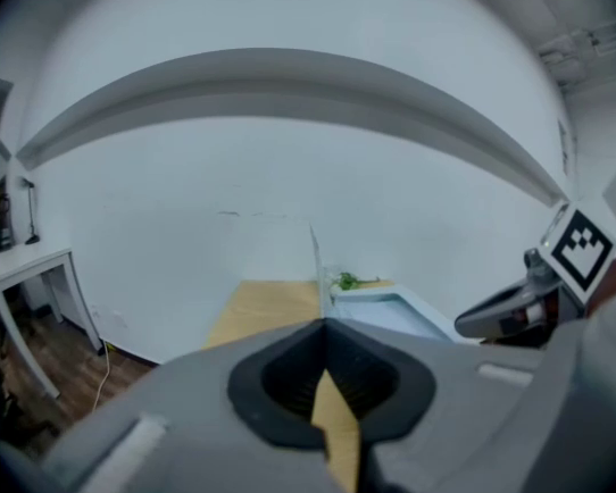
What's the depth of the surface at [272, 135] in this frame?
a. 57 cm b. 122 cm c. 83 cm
a. 57 cm

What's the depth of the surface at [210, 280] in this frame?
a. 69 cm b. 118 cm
a. 69 cm

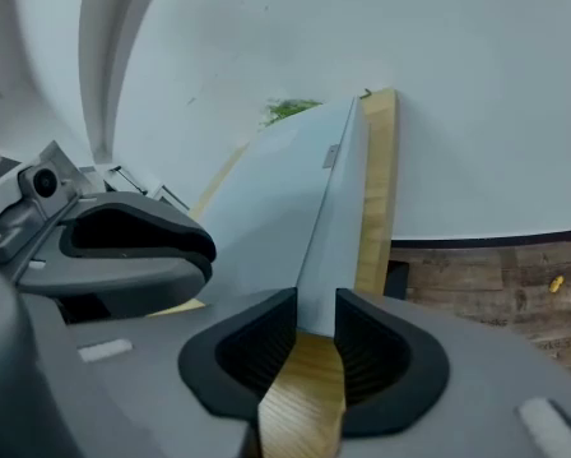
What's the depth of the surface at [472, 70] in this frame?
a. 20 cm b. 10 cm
a. 20 cm

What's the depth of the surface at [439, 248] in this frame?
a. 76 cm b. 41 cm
a. 76 cm

